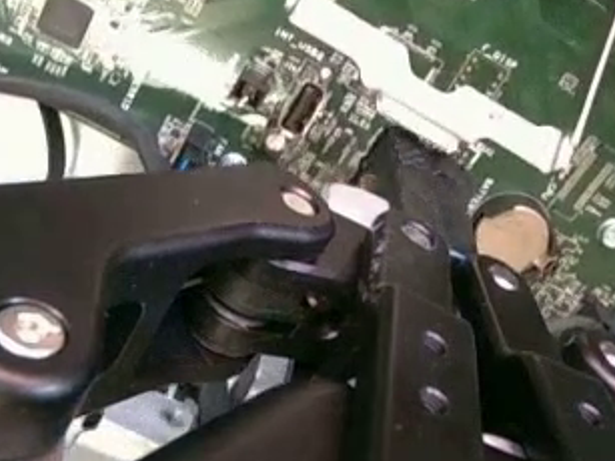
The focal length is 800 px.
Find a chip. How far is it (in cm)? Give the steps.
Position in the image: (65, 19)
Edges: (44, 8), (87, 30)
Size in pixels = sqrt((87 - 44)^2 + (30 - 8)^2) = 48 px
Real size ≈ 1.1 cm
Distance = focal length * real size / size in pixels = 800 * 1.1 / 48 = 18.3 cm
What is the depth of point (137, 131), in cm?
18.3
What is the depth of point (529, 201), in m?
0.205
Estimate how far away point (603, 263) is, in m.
0.216
